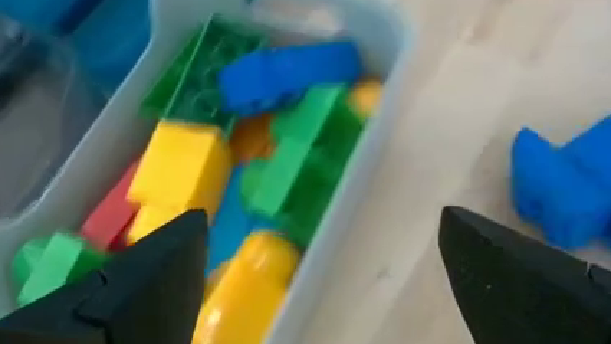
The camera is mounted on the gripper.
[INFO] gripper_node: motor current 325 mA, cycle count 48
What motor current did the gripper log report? The log reported a motor current of 325 mA.
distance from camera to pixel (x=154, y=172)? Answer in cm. 20 centimetres
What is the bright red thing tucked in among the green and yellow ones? A toy building block
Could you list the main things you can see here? Colourful blocks, pale bin, clear container, gripper fingers, table
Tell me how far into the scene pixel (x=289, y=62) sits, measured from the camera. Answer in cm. 21 centimetres
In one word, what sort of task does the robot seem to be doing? Sorting
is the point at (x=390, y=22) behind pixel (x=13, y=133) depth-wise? No
